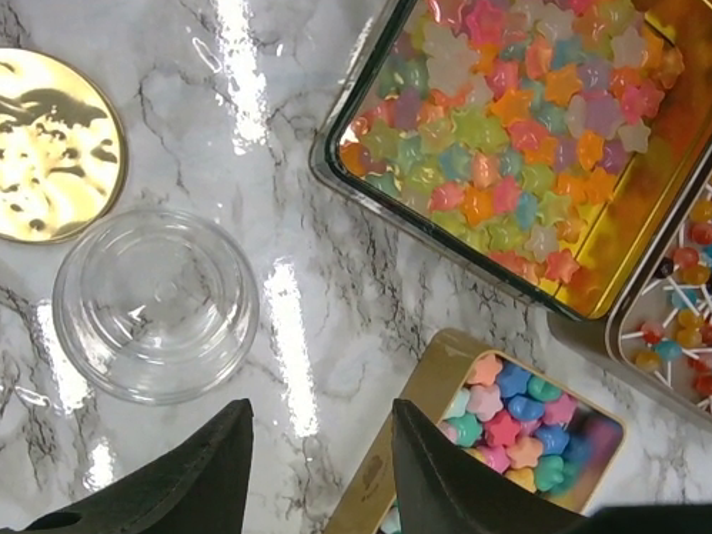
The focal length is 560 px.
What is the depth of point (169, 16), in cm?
25.7
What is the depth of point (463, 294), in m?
0.328
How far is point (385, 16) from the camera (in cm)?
27.3
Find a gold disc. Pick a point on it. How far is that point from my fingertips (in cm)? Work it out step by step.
Where the fingertips would meet: at (320, 412), depth ≈ 14.9 cm
Gold disc: at (20, 142), depth ≈ 24.4 cm
Ahead = object depth − fingertip depth = 24.4 − 14.9 = 9.5 cm
Right of the fingertips ≈ -13.6 cm
Down from the fingertips ≈ -10.6 cm
Distance = √(ahead² + right² + down²) = √(9.5² + (-13.6)² + (-10.6)²) = 19.7 cm
